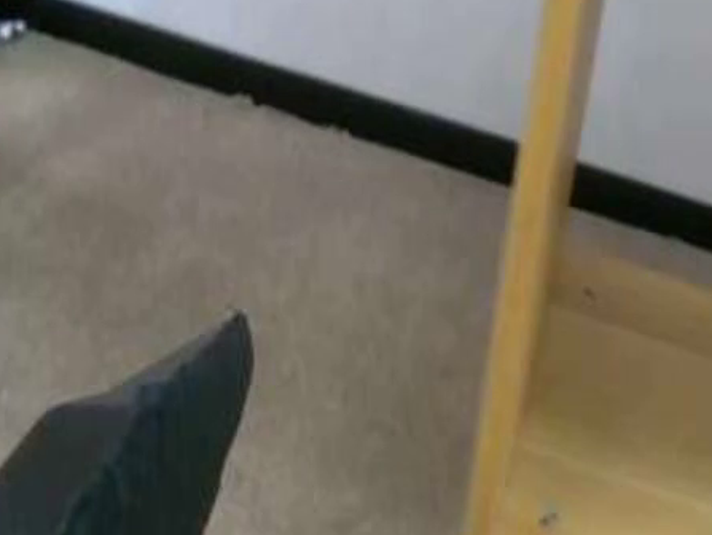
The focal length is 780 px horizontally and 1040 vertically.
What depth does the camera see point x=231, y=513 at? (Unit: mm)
around 684 millimetres
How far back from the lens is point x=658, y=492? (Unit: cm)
around 58.8 centimetres
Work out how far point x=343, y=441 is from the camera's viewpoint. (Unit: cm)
around 75.3 centimetres
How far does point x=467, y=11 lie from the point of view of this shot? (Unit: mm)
around 1040 millimetres
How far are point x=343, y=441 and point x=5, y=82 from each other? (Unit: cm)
around 69.2 centimetres
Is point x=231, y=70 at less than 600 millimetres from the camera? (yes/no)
no
